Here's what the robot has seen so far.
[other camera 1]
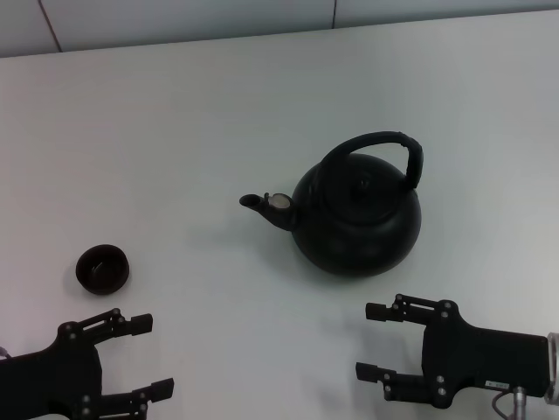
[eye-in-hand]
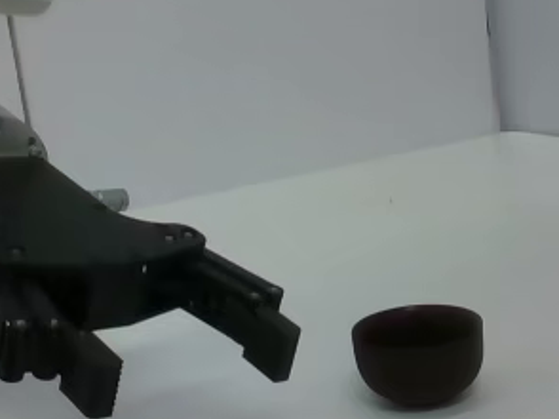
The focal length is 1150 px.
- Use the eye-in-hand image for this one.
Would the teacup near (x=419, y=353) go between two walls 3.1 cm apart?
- No
